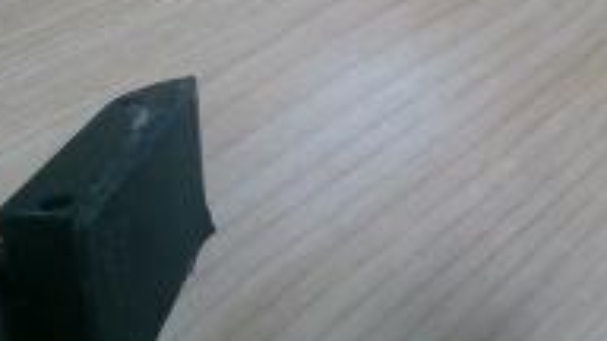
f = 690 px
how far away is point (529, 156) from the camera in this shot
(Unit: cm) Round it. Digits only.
15
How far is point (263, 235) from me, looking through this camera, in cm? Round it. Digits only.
13
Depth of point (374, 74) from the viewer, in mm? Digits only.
155
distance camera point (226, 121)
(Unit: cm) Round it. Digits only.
15
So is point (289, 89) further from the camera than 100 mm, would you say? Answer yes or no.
yes
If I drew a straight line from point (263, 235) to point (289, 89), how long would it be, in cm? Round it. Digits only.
4
